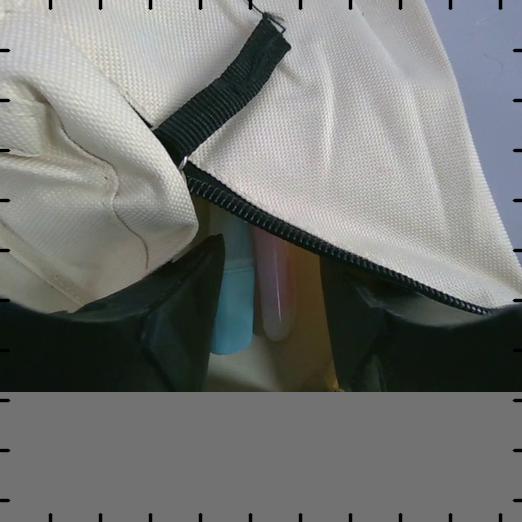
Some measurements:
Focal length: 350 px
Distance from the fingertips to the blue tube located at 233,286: 0.022 m.
